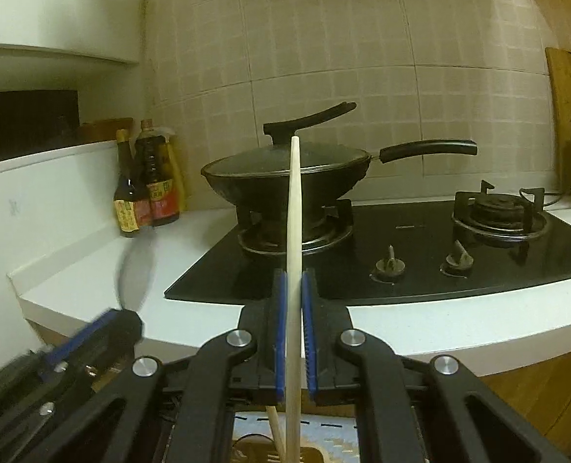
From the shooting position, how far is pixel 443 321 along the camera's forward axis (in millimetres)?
285

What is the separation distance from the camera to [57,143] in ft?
2.63

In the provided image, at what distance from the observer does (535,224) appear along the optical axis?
0.42m

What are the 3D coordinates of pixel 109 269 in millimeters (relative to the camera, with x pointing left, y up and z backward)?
(352, -82, -526)

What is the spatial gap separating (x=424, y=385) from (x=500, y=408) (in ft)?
0.07

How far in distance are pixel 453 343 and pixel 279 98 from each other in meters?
0.73

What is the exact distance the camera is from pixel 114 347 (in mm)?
113

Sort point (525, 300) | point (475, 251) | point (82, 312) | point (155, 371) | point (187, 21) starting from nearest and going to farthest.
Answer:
point (155, 371)
point (525, 300)
point (82, 312)
point (475, 251)
point (187, 21)

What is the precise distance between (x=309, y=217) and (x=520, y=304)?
0.39 m

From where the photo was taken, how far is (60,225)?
546mm

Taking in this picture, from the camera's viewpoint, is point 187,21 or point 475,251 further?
point 187,21

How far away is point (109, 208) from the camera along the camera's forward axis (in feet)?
2.33

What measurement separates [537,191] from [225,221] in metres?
0.75

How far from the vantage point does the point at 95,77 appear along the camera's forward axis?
2.603 ft

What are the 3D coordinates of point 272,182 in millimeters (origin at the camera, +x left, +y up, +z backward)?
(19, 71, -435)

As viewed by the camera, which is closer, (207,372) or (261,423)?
(207,372)

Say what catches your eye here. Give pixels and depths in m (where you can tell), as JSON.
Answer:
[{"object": "hob", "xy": [419, 266], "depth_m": 0.398}, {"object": "chopstick", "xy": [294, 281]}]

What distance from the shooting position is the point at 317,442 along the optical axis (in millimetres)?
282
